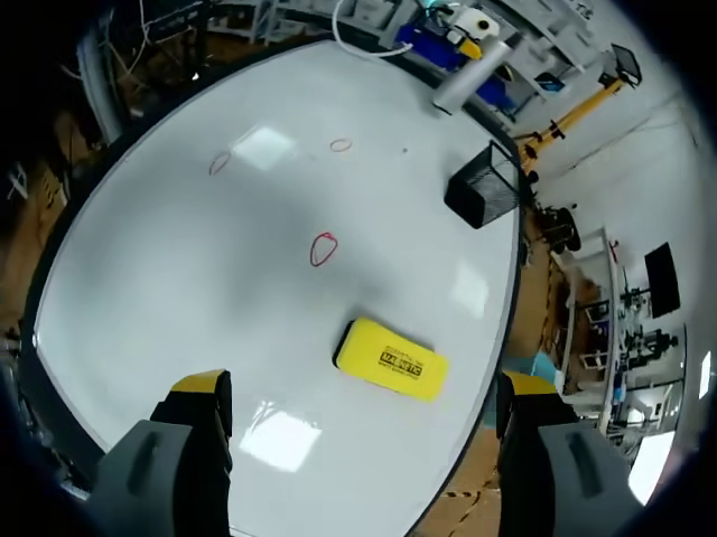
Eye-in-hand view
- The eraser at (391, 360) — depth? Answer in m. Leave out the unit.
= 0.196
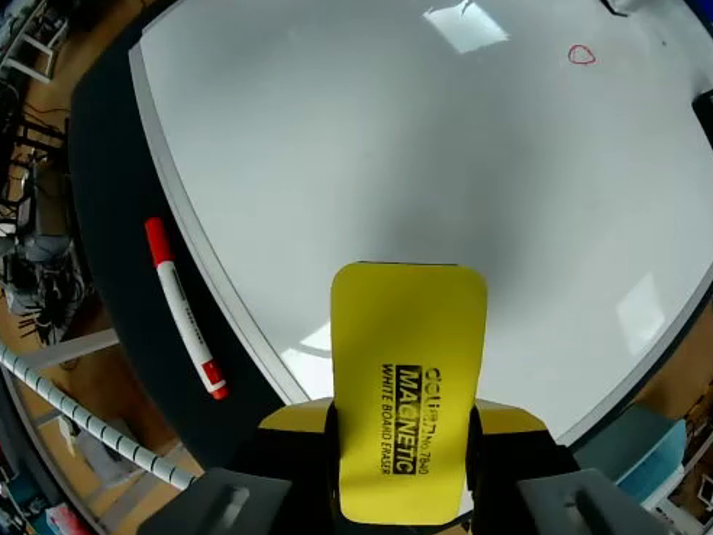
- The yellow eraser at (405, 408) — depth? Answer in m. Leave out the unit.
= 0.087
